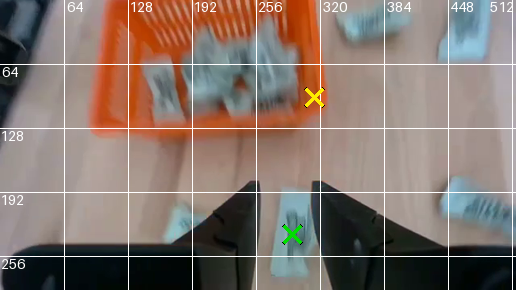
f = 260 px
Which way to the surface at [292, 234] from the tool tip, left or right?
Easy: right.
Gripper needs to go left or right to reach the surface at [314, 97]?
Pretty sure it's right.
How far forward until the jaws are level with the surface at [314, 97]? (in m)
0.063 m.
